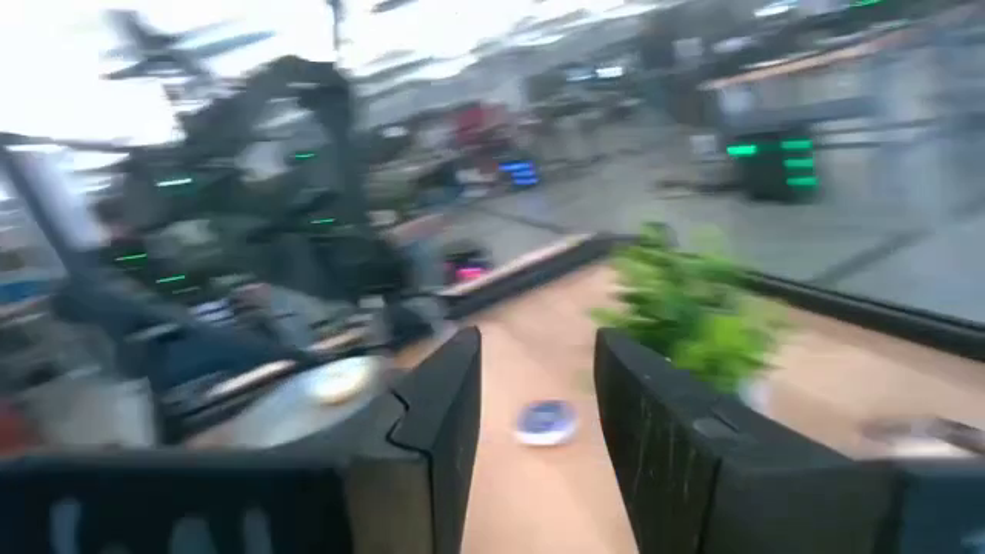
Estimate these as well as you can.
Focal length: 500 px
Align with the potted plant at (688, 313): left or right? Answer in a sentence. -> Pretty sure it's right.
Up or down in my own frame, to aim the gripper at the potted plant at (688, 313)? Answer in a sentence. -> It's down in the gripper's frame.
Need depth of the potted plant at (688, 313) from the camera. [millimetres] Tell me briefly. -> Maybe 269 millimetres.
